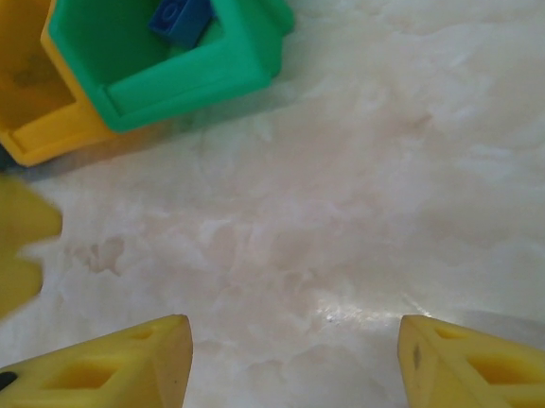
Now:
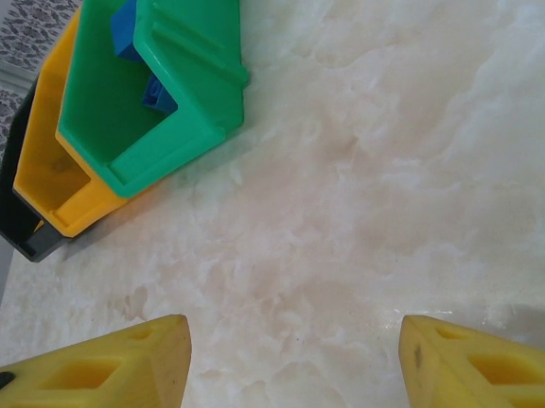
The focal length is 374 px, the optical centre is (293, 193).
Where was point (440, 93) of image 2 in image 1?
[543, 84]
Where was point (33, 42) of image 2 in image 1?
out of view
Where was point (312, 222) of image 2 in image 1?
[363, 197]
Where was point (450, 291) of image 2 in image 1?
[533, 293]
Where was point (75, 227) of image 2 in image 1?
[35, 155]
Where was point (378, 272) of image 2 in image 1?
[445, 262]
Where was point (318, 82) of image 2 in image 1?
[386, 46]
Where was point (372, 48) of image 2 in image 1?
[461, 22]
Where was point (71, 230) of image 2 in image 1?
[29, 158]
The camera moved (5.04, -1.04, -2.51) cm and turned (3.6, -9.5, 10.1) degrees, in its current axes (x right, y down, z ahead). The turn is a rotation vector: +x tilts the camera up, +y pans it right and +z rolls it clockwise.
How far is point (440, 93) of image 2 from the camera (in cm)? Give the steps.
Match in image 1: (543, 84)
Lens distortion: small
Corrected for the turn = (543, 84) rotated by (-3.6, 9.5, -10.1) degrees = (612, 44)
Disparity in x = 612 - 440 = 172 px
Pixels from centre = 612 - 293 = 319 px
Depth = (focal length * move right - pixels from centre * move ahead) / disparity = (374 * 5.04 - 319 * (-2.51)) / 172 = (1884.96 - (-800.69)) / 172 = 2685.65 / 172 = 15.6 cm
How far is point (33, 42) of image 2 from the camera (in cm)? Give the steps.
Match in image 1: out of view, so can't triangulate
Depth ≈ 65.3 cm
